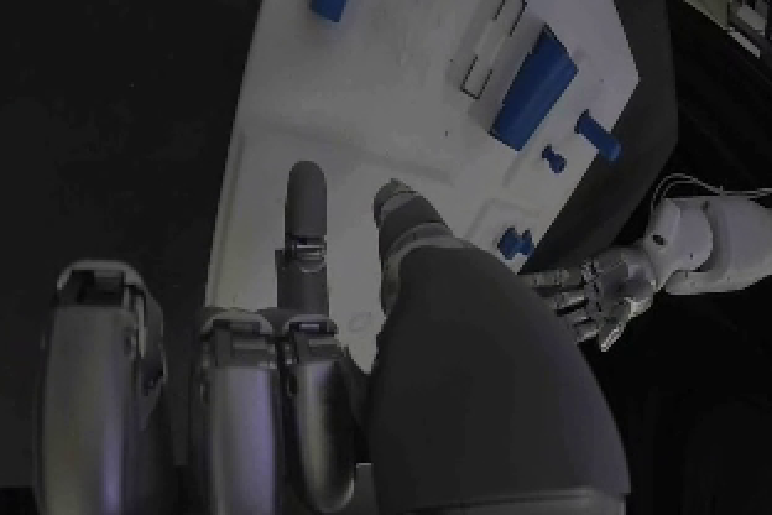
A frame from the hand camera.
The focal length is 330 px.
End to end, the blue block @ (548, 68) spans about 6.4 centimetres.
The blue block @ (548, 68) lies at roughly 16.9 centimetres from the camera.
